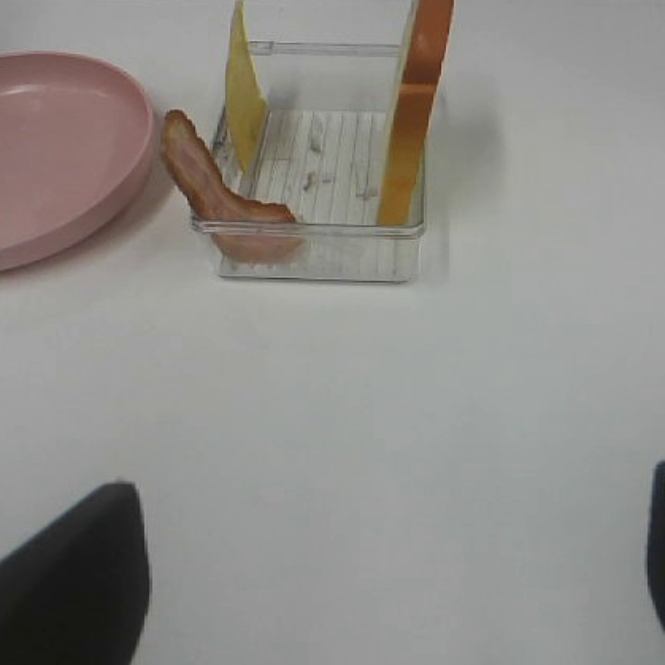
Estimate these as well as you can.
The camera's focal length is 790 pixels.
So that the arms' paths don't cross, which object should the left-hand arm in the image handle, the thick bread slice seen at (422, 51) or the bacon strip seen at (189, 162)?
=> the bacon strip
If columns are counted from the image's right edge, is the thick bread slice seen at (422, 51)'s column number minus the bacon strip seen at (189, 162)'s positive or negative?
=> negative
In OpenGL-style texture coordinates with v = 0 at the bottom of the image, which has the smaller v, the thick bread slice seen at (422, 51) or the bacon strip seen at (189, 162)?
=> the bacon strip
